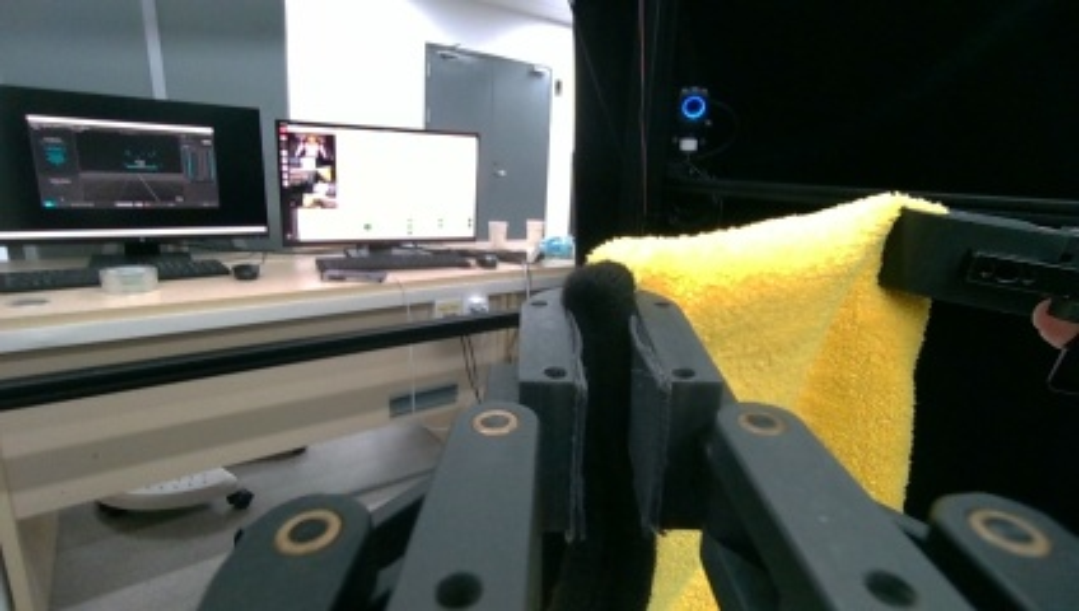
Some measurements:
What does the monitor seen at (375, 184) measure across? It measures about 35.3 cm.
Before I go further, how long is the monitor seen at (375, 184)? I'd put the monitor seen at (375, 184) at 60.7 cm.
what depth is the towel seen at (810, 334) at 16.5 cm, roughly.
For this image, determine the depth of the monitor seen at (375, 184). It's about 168.6 cm away.
